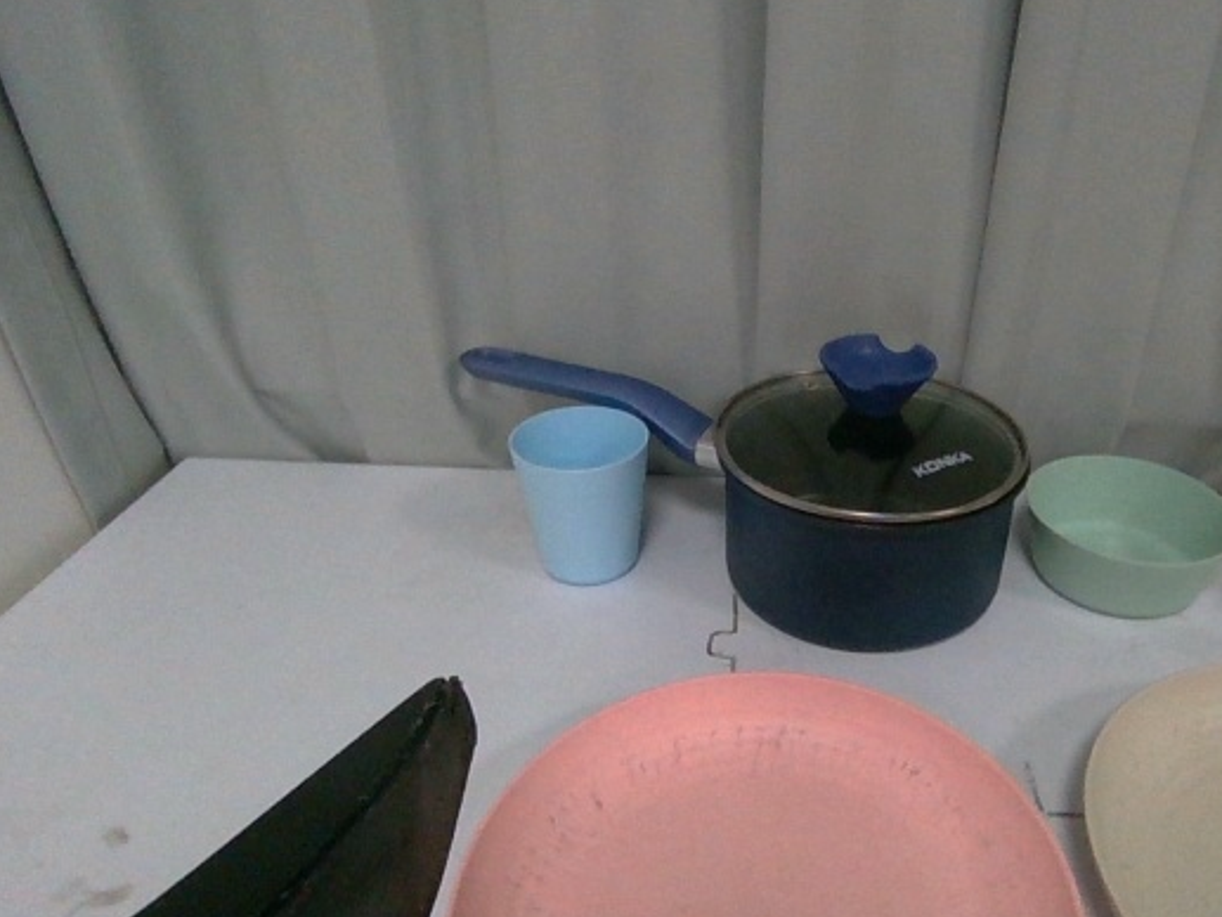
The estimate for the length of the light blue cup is 10.3 centimetres.
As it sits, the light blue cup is 8.5 centimetres tall.
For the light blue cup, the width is 6.5 centimetres.
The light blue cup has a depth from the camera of 56.2 centimetres.
